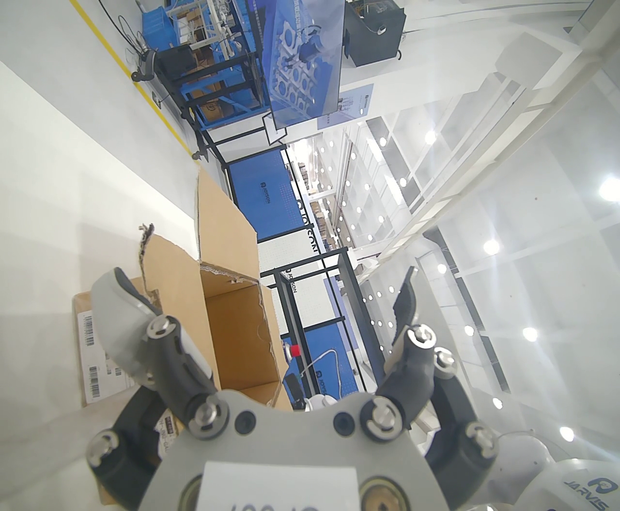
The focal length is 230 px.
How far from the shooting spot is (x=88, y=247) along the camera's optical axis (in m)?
0.295

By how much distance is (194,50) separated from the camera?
2083 millimetres

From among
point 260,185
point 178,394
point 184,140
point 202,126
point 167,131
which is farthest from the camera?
point 260,185

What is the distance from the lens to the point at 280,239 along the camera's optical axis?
3400 mm

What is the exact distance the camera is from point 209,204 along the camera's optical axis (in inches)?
11.56

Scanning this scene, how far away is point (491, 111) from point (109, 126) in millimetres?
5441

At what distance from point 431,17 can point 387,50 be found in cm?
78.0

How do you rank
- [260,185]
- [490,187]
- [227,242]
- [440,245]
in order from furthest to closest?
1. [440,245]
2. [490,187]
3. [260,185]
4. [227,242]

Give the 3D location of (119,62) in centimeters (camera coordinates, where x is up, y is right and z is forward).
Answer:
(145.1, -129.9, 155.8)

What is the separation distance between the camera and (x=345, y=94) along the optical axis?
3.083 m

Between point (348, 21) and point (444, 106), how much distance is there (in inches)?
98.16

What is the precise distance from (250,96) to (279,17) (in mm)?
1019

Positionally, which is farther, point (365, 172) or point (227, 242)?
point (365, 172)

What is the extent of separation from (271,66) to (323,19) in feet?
1.822

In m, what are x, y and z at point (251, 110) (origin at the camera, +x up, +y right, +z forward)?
(1.877, -0.566, 2.854)

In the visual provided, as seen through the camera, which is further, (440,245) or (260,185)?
(440,245)

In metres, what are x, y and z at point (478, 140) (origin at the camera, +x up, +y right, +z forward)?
(2.100, 3.195, 3.878)

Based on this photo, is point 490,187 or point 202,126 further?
point 490,187

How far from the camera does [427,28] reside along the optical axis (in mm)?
2864

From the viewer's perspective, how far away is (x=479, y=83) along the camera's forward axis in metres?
3.426

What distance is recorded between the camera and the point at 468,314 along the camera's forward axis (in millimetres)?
4516

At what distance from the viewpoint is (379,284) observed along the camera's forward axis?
5818mm

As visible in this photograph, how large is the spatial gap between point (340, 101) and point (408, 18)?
1.295 metres
